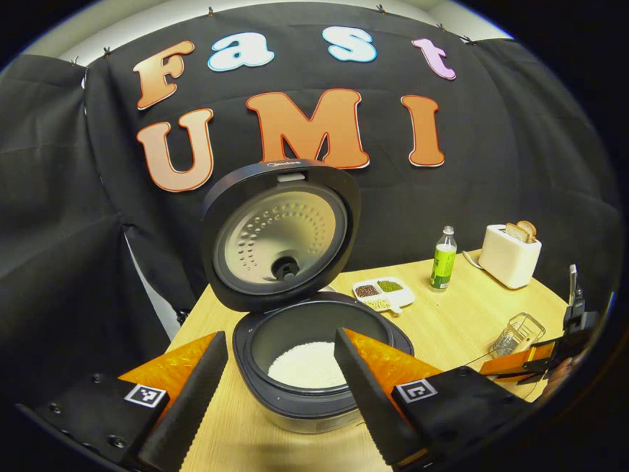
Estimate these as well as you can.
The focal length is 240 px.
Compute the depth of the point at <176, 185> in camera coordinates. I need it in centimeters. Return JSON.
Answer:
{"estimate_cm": 68.0}
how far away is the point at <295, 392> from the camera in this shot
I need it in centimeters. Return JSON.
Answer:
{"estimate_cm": 20.3}
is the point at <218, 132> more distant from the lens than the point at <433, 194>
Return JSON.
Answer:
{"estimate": false}
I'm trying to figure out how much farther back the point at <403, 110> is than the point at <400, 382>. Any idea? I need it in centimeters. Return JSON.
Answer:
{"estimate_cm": 54.7}
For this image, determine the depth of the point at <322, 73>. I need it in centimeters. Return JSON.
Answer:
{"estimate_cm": 56.5}
